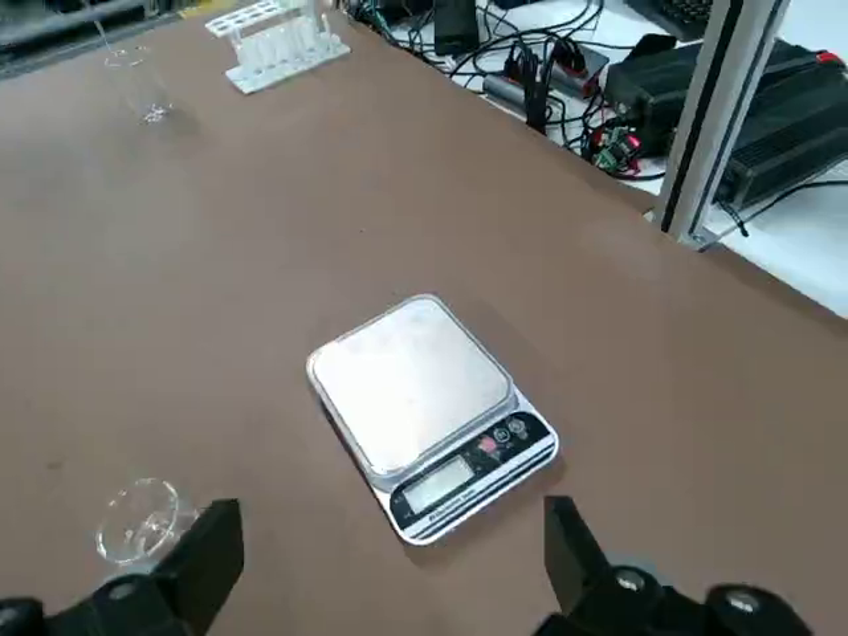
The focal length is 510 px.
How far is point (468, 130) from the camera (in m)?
0.753
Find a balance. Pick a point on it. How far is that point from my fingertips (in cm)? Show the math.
Where the fingertips would meet: at (397, 500), depth ≈ 15.6 cm
Balance: at (440, 431), depth ≈ 41.5 cm
Ahead = object depth - fingertip depth = 41.5 - 15.6 = 25.9 cm
Right of the fingertips ≈ 2.1 cm
Down from the fingertips ≈ 3.5 cm
Total distance = sqrt(ahead^2 + right^2 + down^2) = sqrt(25.9^2 + 2.1^2 + 3.5^2) = 26.2 cm
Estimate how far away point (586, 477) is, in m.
0.414
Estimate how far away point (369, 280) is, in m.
0.582
